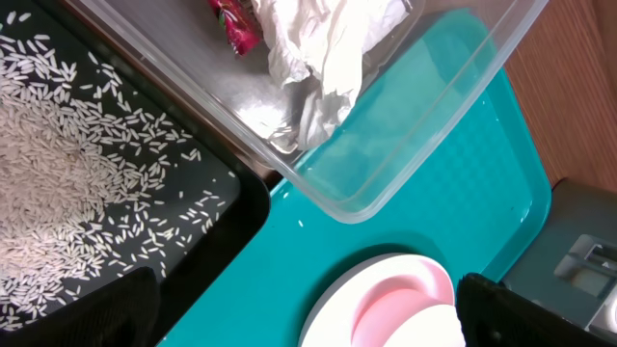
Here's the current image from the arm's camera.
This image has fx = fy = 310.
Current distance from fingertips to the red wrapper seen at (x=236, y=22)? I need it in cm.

13 cm.

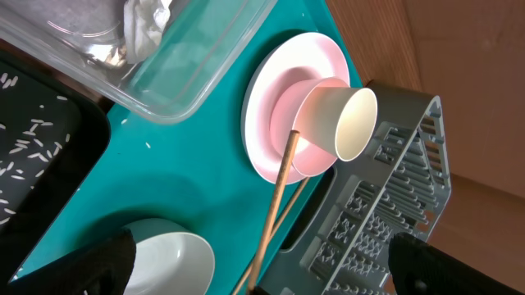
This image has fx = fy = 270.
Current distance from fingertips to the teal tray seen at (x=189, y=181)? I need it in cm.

19 cm.

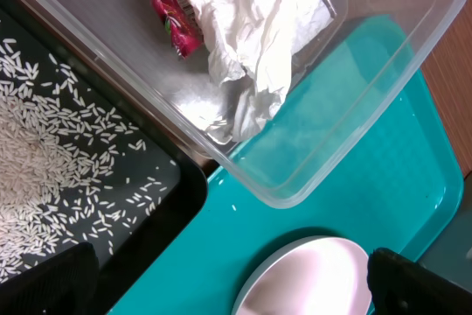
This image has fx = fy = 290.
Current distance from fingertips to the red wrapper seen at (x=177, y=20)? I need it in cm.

14 cm.

